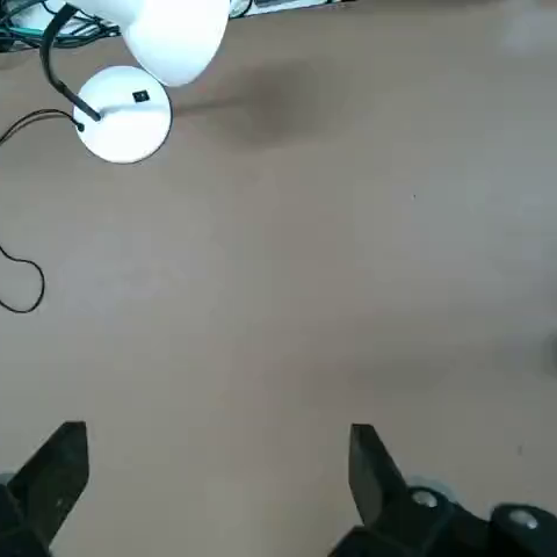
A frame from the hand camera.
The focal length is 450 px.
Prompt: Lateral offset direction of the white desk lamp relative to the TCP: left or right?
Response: left

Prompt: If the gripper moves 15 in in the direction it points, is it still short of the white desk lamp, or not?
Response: No

